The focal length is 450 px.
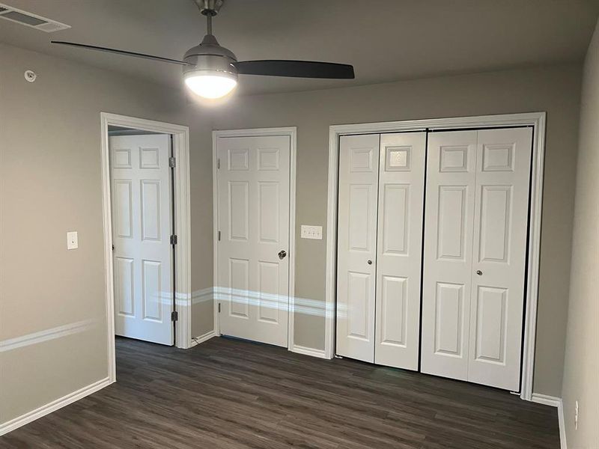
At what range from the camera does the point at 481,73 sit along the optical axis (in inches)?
129

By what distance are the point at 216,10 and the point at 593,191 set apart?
1.92m

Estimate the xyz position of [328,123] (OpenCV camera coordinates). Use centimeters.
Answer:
(25, -87, 388)

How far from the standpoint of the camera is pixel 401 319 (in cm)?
376

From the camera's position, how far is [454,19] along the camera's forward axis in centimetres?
224

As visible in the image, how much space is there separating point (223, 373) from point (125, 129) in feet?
8.30

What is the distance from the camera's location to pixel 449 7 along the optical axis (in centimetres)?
210

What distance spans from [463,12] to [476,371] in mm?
2605

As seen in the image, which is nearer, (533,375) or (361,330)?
(533,375)

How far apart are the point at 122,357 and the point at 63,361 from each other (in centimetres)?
91

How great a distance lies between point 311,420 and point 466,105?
2.52 meters

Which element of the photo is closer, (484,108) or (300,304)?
(484,108)

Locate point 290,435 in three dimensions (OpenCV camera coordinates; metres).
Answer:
(-0.06, 1.32, 2.83)

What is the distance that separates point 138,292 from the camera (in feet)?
14.2

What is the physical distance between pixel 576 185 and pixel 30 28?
3376mm

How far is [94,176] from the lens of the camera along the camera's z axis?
3.27m

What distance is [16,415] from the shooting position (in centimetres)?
285

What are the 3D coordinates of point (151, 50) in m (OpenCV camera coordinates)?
(-0.93, -1.09, 2.82)

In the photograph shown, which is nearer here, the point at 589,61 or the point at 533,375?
the point at 589,61

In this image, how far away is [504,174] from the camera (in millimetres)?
3277

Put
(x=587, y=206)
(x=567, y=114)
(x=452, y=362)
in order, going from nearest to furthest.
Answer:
1. (x=587, y=206)
2. (x=567, y=114)
3. (x=452, y=362)

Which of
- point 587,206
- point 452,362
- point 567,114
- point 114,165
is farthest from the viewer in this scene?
point 114,165

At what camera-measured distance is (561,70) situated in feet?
9.98
